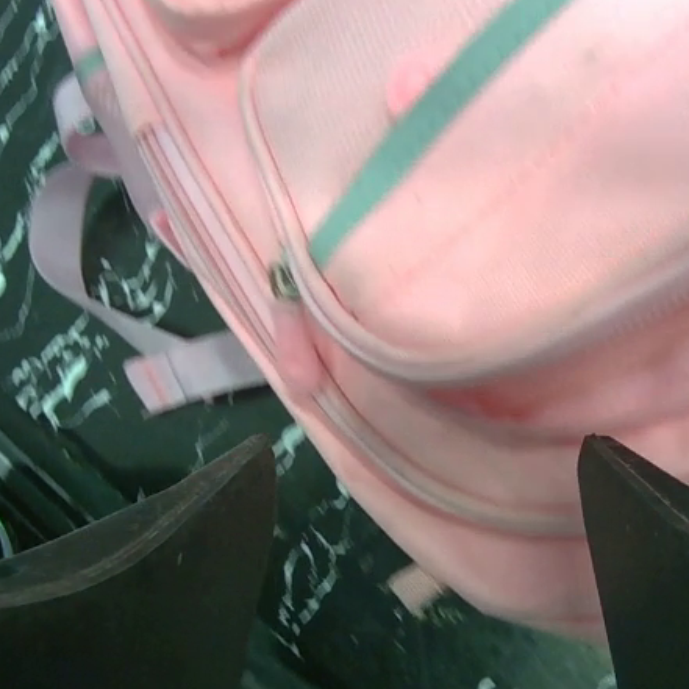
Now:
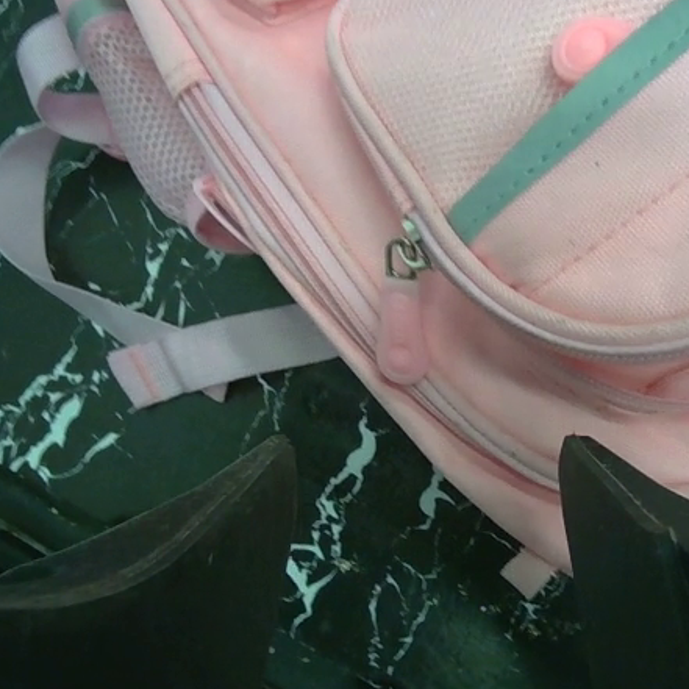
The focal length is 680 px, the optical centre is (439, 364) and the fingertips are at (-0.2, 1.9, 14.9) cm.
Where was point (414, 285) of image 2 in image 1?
[295, 307]
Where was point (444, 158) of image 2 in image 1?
[310, 192]
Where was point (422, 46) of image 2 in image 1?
[300, 91]
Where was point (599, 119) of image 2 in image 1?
[419, 152]
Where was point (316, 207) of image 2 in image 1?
[240, 234]
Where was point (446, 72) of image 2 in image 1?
[315, 112]
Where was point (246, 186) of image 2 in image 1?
[184, 218]
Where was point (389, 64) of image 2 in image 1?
[280, 106]
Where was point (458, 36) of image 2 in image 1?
[326, 78]
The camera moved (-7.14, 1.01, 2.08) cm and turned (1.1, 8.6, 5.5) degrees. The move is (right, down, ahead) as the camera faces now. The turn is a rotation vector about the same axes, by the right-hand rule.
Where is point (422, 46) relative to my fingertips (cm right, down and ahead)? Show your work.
Same point in image 1: (300, 91)
Lens distortion: small
Without the rotation = (300, 91) rotated by (-1.1, -8.6, -5.5) degrees = (165, 114)
Shift in x = 165 - 422 = -257 px
Pixels from centre = 165 - 439 = -274 px
Depth = (focal length × move right - pixels from centre × move ahead) / shift = (680 × (-7.14) - (-274) × 2.08) / (-257) = (-4855.2 - (-569.92)) / (-257) = -4285.28 / (-257) = 16.7 cm
Right of the camera = (x - centre x) × depth / focal length = (422 - 439) × 16.7 / 680 = -0.4 cm
Down from the camera = (y - centre y) × depth / focal length = (46 - 364) × 16.7 / 680 = -7.8 cm
From the fingertips = (right, down, depth) - fingertips = (-0.4, -7.8, 16.7) - (-0.2, 1.9, 14.9) = (-0.2, -9.7, 1.8) cm
Between the fingers? no
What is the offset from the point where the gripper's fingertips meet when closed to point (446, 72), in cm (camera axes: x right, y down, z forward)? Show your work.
Same point in image 1: (315, 112)
Lens distortion: small
Without the rotation = (315, 112) rotated by (-1.1, -8.6, -5.5) degrees = (183, 135)
Shift in x = 183 - 446 = -263 px
Pixels from centre = 183 - 439 = -256 px
Depth = (focal length × move right - pixels from centre × move ahead) / shift = (680 × (-7.14) - (-256) × 2.08) / (-263) = (-4855.2 - (-532.48)) / (-263) = -4322.72 / (-263) = 16.4 cm
Right of the camera = (x - centre x) × depth / focal length = (446 - 439) × 16.4 / 680 = 0.2 cm
Down from the camera = (y - centre y) × depth / focal length = (72 - 364) × 16.4 / 680 = -7.0 cm
From the fingertips = (right, down, depth) - fingertips = (0.2, -7.0, 16.4) - (-0.2, 1.9, 14.9) = (0.4, -8.9, 1.5) cm
Between the fingers? no
